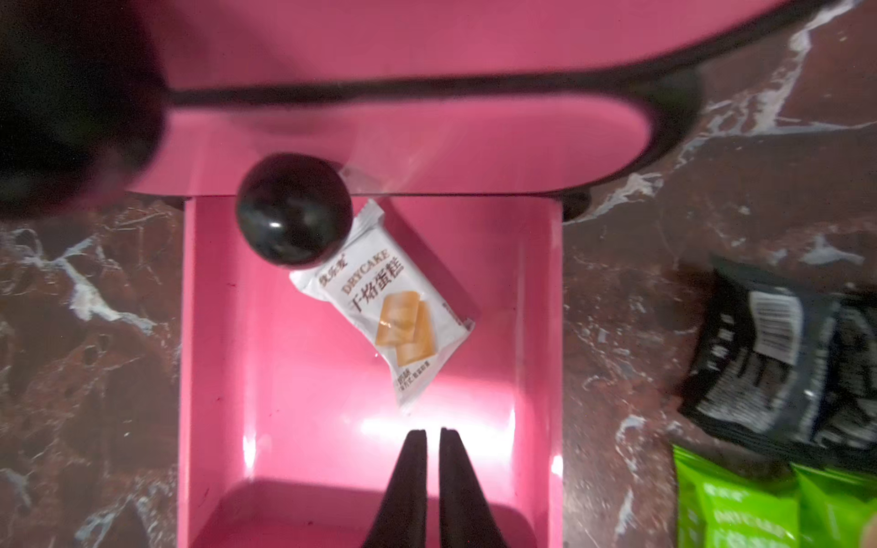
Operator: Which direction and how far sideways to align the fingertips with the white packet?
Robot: 29 mm left
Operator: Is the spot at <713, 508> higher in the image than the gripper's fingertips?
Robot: no
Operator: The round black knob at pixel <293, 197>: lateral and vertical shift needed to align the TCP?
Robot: 34 mm left, then 69 mm up
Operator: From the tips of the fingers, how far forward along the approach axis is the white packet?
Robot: ~63 mm
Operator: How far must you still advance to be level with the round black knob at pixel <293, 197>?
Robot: ~12 mm
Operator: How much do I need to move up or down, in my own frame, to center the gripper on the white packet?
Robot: 20 mm up
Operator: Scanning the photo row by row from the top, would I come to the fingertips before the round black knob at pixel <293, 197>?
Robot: no
